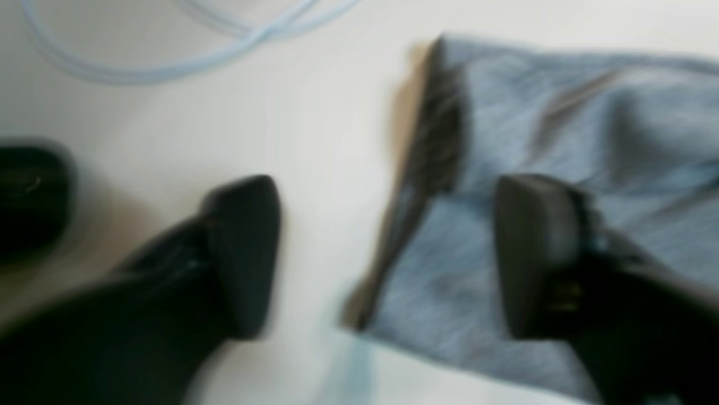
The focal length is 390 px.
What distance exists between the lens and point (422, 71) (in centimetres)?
23.9

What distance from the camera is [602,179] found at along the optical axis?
20.9 cm

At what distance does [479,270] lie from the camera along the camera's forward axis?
20.6cm

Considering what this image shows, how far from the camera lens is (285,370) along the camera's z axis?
8.24 inches

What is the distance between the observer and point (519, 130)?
0.700ft

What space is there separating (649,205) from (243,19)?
0.27 meters

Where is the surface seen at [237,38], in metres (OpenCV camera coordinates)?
(-0.077, -0.105, 0.263)

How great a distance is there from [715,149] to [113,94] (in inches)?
14.20

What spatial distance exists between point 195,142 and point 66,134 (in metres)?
0.08

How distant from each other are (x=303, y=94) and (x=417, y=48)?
0.08m

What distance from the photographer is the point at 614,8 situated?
229 millimetres

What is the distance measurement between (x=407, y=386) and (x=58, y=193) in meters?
0.22

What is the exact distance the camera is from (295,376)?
208 millimetres

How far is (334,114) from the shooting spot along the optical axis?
0.793 feet

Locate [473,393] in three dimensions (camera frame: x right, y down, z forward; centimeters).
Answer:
(5.9, 10.0, 19.3)

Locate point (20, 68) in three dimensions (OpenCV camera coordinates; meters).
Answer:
(-0.220, -0.087, 0.276)

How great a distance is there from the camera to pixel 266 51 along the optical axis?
258 mm

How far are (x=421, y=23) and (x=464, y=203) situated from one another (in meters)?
0.12
